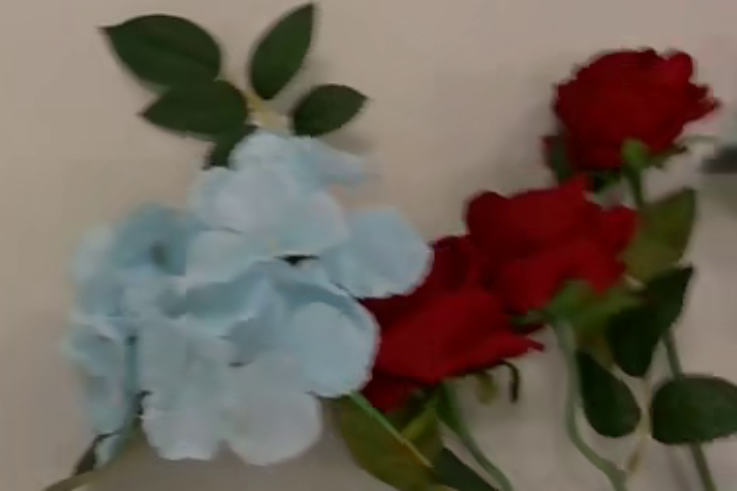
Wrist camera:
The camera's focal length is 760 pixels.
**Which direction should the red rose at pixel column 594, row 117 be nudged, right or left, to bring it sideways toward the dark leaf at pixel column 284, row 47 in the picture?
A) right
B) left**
B

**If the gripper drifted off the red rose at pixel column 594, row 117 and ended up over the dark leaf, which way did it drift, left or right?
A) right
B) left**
B

